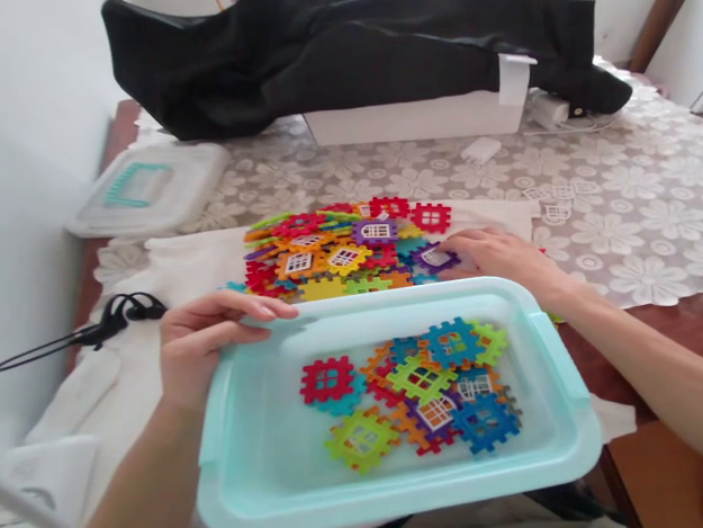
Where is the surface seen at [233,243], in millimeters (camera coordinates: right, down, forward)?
(-139, -33, 484)

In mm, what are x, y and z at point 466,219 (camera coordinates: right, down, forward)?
(152, -79, 455)

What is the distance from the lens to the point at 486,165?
1.747ft

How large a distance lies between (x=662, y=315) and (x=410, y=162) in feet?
1.470

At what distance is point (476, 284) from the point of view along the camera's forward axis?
0.267 metres

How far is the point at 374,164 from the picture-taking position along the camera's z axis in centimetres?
57.7

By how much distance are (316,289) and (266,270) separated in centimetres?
8.1

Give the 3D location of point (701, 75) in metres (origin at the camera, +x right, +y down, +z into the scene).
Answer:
(1.696, -1.237, 1.435)

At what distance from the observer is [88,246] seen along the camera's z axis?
23.58 inches

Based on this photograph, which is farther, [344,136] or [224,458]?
[344,136]

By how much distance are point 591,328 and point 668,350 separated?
6.4 cm

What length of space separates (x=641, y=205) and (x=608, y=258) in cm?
13.7

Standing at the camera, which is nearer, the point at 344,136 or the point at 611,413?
the point at 611,413

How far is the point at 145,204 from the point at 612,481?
915 millimetres

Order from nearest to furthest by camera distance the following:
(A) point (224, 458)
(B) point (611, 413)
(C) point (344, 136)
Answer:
(A) point (224, 458) → (B) point (611, 413) → (C) point (344, 136)

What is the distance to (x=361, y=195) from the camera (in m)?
0.536

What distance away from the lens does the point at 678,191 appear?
426mm

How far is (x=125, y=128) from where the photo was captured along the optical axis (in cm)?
76.7

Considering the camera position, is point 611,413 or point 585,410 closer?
point 585,410

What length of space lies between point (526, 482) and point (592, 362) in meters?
0.202

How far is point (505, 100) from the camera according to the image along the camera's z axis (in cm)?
46.3

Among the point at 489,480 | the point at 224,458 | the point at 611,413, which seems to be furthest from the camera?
the point at 611,413

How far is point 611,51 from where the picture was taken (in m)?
1.763
